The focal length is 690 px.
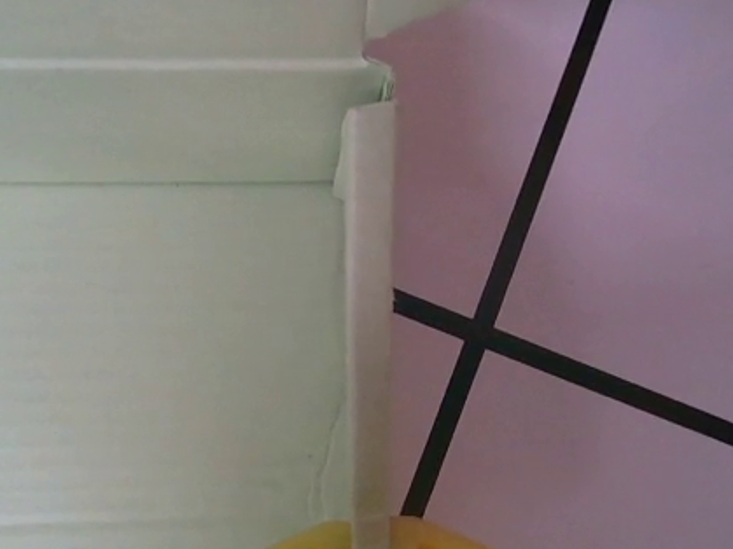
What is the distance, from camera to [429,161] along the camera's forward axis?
12.4 cm

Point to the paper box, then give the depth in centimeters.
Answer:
[60,354], 11.3 centimeters

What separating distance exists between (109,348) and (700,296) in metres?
0.105

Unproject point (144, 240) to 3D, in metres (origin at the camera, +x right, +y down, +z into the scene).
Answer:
(-0.038, -0.006, 0.116)

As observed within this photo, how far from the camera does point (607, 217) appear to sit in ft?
0.415

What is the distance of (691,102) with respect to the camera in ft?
0.428

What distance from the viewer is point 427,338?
12.1cm

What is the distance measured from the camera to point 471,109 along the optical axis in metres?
0.126

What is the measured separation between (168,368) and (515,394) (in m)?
0.060

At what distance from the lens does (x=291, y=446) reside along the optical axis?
11.5cm

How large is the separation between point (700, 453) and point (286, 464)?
0.074m

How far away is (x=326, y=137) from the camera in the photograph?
4.59 inches

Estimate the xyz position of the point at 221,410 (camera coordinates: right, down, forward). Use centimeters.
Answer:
(-2.4, 2.3, 11.4)

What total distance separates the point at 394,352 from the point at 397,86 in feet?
0.154

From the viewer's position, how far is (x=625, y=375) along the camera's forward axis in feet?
0.406
